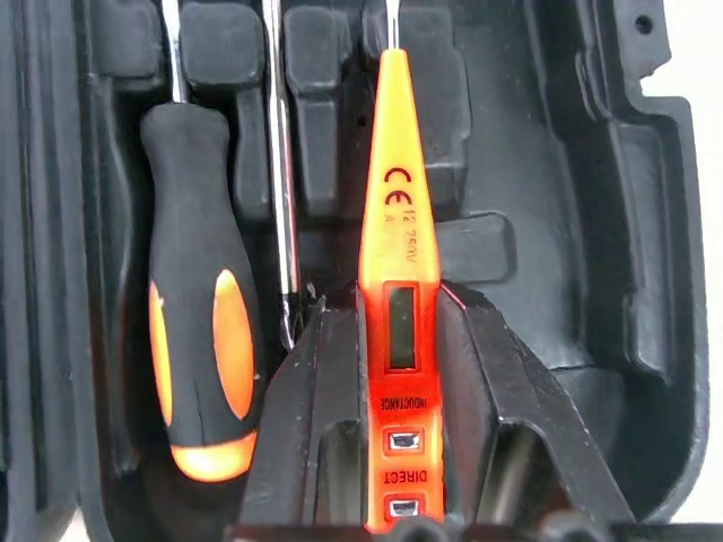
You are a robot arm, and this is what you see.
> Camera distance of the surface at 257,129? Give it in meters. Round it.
About 0.10 m.
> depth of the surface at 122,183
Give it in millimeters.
About 95 mm.
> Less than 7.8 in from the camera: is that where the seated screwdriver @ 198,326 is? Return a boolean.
True
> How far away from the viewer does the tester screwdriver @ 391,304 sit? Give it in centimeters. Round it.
About 9 cm.
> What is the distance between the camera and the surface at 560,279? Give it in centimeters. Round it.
About 12 cm.
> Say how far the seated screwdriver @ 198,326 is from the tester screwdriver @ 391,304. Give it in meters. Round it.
About 0.04 m.
